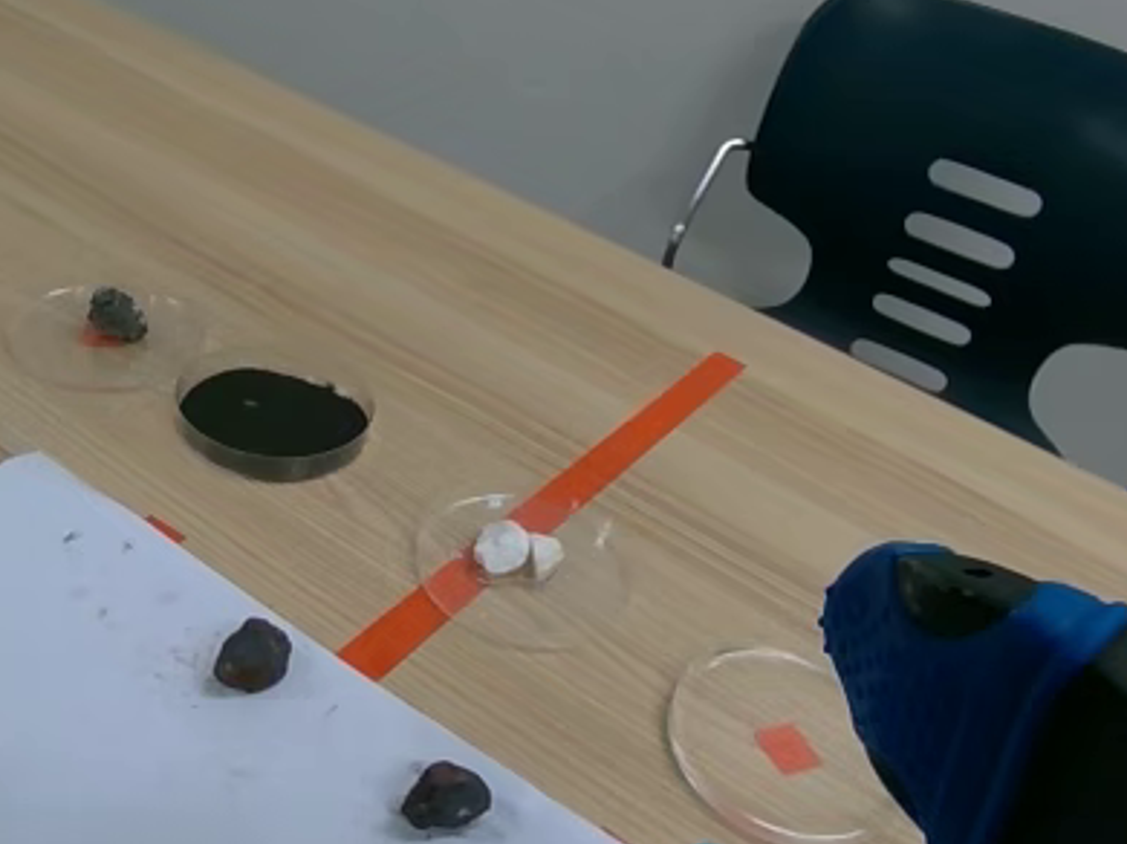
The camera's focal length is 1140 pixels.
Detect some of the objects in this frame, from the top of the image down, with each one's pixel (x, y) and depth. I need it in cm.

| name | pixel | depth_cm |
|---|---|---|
| dark brown rock | [117, 316] | 53.5 |
| clear petri dish | [50, 339] | 53.5 |
| petri dish with black powder | [270, 414] | 52.1 |
| clear petri dish | [590, 585] | 47.7 |
| dark brown rock | [255, 657] | 39.6 |
| dark brown rock | [449, 796] | 36.5 |

